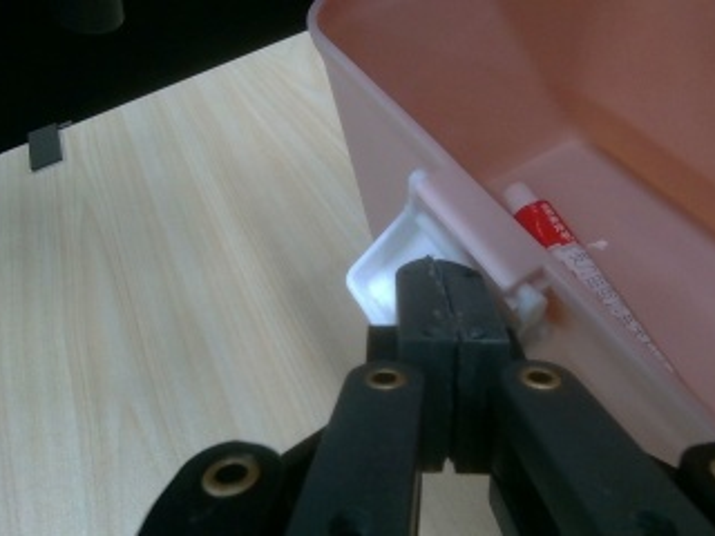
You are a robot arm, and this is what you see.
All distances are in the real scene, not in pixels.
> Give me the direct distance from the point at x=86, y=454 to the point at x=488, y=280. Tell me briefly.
Roughly 21.1cm.
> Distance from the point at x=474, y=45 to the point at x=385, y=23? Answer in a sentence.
It comes to 4.8cm.
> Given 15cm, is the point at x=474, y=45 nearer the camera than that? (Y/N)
N
